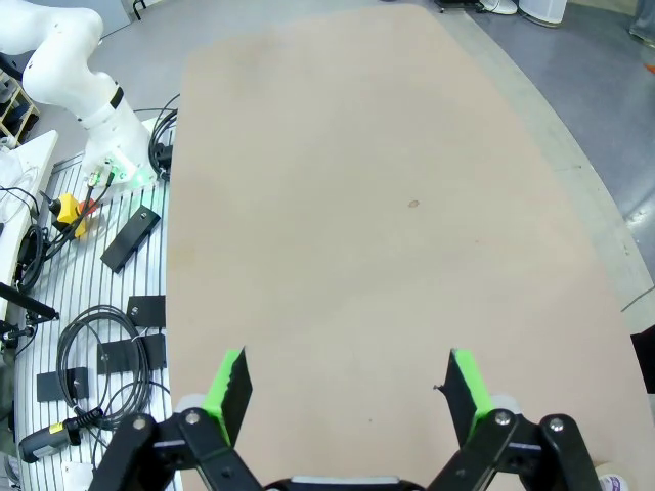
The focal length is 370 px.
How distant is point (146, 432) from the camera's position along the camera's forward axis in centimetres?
8.5

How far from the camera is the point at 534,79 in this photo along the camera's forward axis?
1.830 metres

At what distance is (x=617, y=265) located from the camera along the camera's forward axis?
1.259 meters

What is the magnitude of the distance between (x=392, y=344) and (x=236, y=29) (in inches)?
110.74

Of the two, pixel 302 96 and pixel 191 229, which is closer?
pixel 191 229

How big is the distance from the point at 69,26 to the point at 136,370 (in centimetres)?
63.3

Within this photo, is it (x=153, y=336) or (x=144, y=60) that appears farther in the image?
(x=144, y=60)

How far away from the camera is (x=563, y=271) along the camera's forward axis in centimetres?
41.2

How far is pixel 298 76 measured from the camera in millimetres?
636

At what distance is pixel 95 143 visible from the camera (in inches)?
26.58

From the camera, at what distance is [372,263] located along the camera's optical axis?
1.474 ft

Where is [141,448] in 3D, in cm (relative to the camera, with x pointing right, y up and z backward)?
(-5.1, -5.3, -8.0)

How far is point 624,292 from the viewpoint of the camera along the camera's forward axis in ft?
3.939

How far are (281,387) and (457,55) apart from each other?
676mm

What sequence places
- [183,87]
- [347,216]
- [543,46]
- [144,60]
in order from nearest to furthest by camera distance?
[347,216]
[183,87]
[543,46]
[144,60]

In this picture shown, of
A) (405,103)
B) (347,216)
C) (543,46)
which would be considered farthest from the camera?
(543,46)

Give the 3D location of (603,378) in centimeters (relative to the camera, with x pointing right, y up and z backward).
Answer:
(34.3, -15.5, -34.2)

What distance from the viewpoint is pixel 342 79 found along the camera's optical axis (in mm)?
617

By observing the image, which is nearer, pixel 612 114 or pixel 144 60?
pixel 612 114

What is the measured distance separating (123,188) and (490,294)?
775 mm

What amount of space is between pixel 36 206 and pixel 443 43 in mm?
1069

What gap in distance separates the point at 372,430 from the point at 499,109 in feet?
1.767

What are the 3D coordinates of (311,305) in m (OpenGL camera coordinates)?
(-0.020, -0.061, -0.434)
